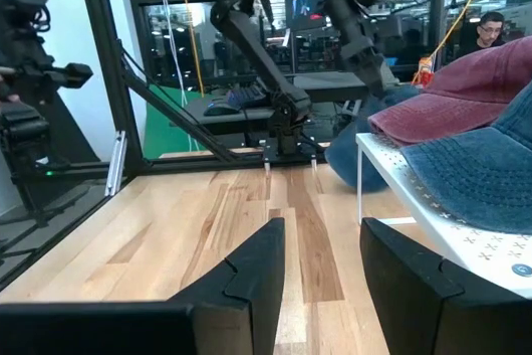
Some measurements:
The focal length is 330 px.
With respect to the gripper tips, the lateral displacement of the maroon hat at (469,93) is 17 centimetres right.
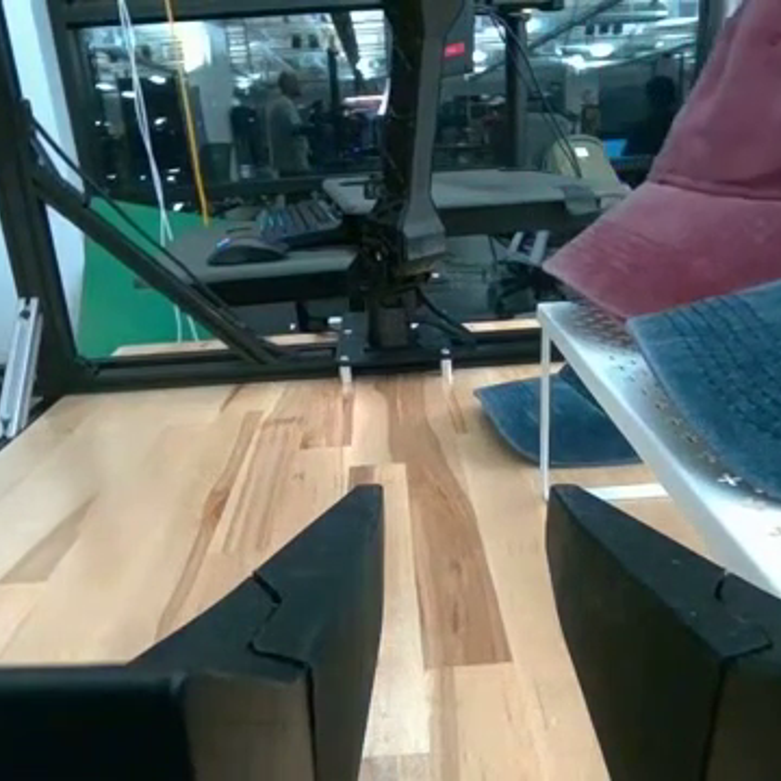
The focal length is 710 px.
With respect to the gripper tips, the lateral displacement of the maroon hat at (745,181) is 16 centimetres right.
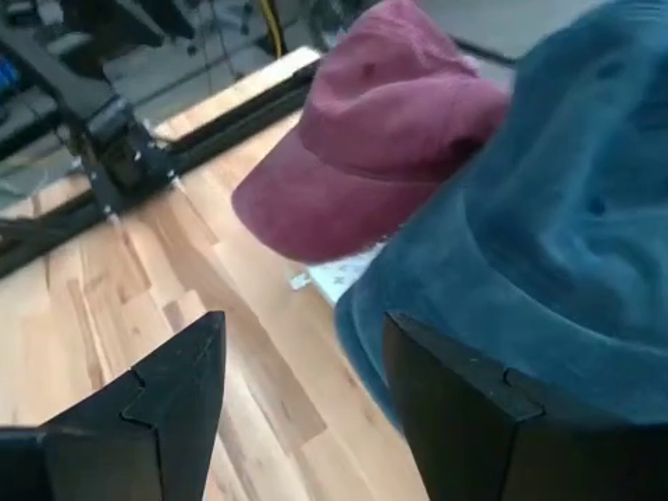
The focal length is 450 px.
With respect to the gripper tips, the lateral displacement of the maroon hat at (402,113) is 7 centimetres right.
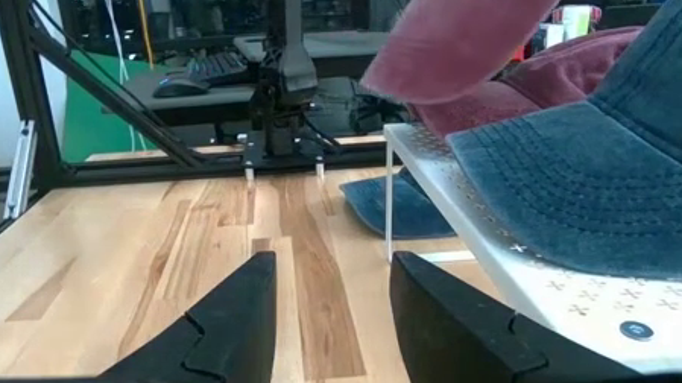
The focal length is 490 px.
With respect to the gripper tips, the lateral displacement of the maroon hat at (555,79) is 17 centimetres right.
